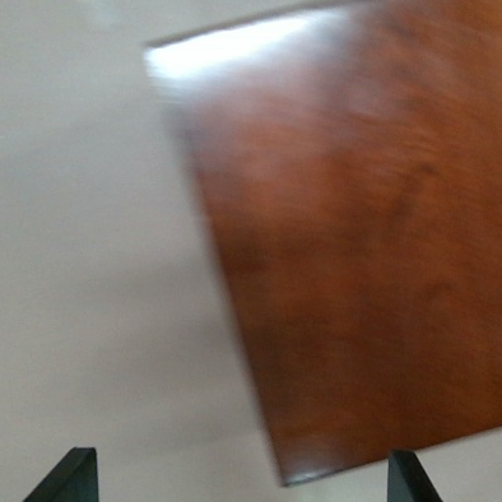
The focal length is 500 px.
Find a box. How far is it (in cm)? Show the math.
Pixel: (375, 229)
Opposite edges: (338, 0), (455, 438)
Apparent size = √((455 − 338)² + (438 − 0)²) = 453 px
Physical size ≈ 33.6 cm
Distance from the camera = focal length × physical size / apparent size = 500 × 33.6 / 453 = 37.1 cm
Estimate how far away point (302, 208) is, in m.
0.337
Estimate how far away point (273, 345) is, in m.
0.364
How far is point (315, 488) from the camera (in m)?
0.649
